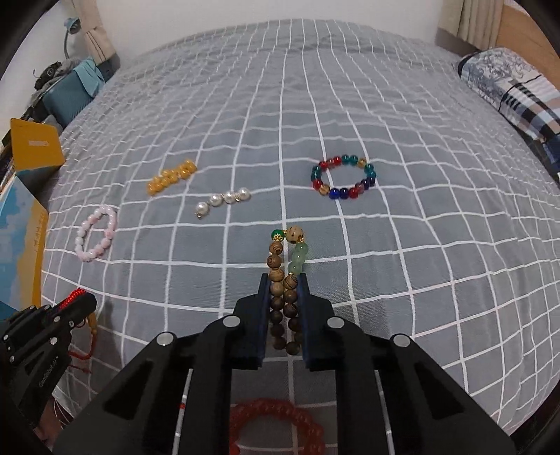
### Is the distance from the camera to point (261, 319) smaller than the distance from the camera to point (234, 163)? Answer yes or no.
yes

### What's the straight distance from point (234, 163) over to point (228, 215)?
0.067 m

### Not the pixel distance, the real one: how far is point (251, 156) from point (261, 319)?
0.193 m

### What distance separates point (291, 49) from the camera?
0.523 m

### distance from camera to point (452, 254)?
0.159 m

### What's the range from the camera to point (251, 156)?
0.229 m

